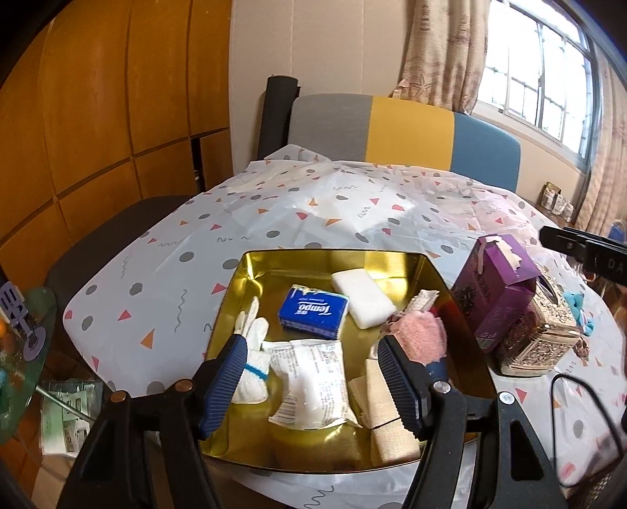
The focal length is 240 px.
Suppose a tracker confused the two and placed the blue Tempo tissue pack at the pink sock at [423, 333]'s location. In the image, is its error toward the right or left?
Answer:
right
Someone ordered these by distance from the lens, farthest first: the white sponge, then the beige bandage roll. Is that wrong or correct?
Answer:
correct
From the camera's view, is the claim 'the blue Tempo tissue pack is not right of the pink sock at [423, 333]' mistaken?
Answer:
no
